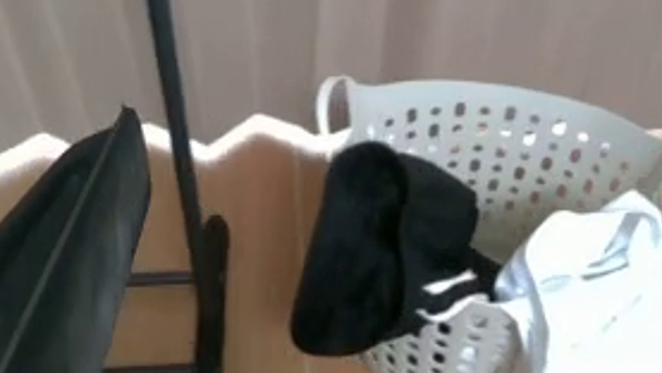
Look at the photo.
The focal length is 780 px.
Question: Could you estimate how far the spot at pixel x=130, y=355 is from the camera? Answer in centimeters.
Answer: 111.3 cm

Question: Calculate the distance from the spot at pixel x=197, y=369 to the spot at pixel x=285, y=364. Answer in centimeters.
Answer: 12.2 cm

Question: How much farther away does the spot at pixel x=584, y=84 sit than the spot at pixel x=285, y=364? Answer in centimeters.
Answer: 24.8 cm

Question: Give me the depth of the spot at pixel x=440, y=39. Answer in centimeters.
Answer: 124.9 cm

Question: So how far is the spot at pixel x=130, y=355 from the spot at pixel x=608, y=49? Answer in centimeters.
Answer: 90.7 cm

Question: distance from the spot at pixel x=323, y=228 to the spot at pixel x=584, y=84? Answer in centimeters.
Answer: 74.0 cm

